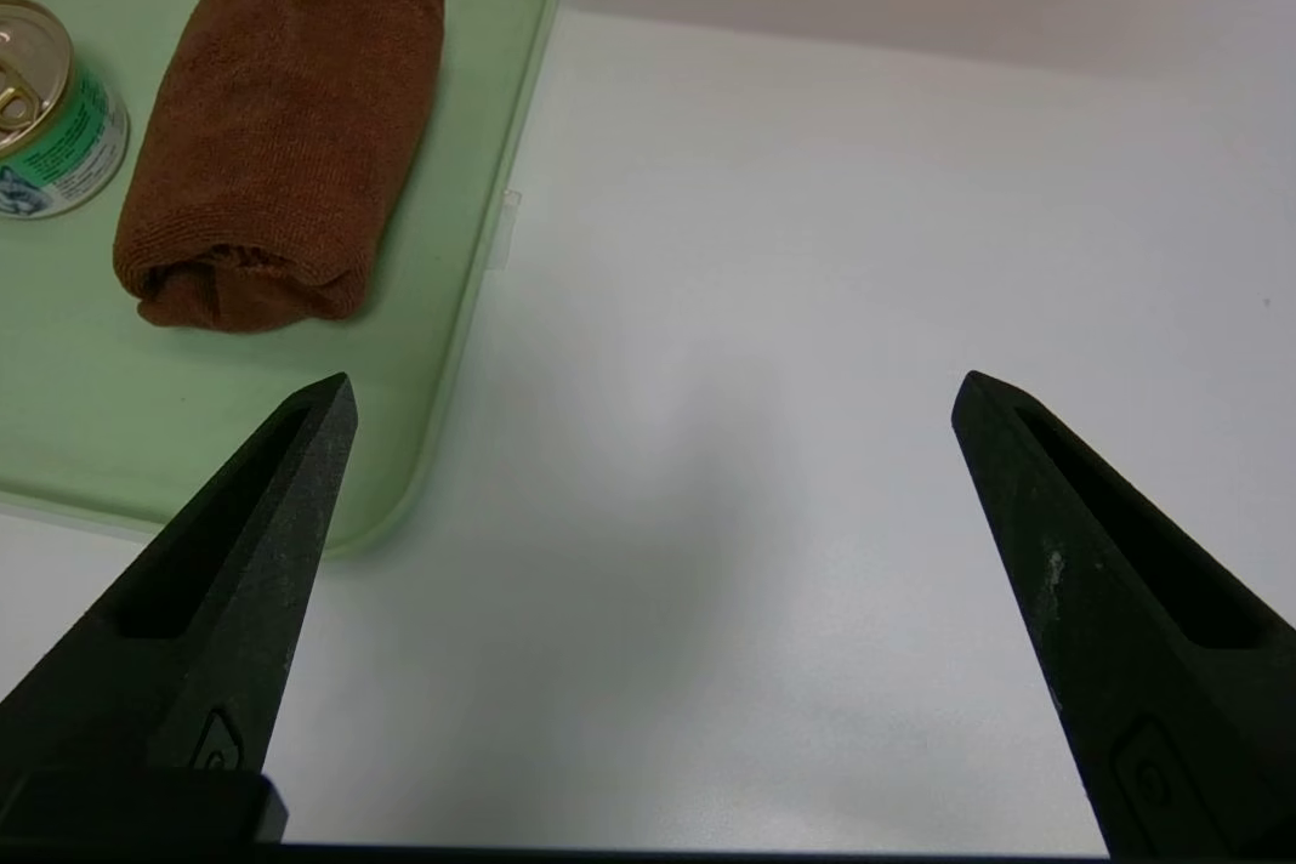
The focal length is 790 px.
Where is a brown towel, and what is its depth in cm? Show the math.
Location: (300, 83)
Edge pixels: (153, 112), (401, 189)
Size in the image = √((401 - 153)² + (189 - 112)²) = 260 px
True size ≈ 7.3 cm
Distance = focal length · true size / size in the image = 790 · 7.3 / 260 = 22.2 cm
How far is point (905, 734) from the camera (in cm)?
21.6
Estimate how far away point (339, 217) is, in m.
0.205
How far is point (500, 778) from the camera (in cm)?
21.7
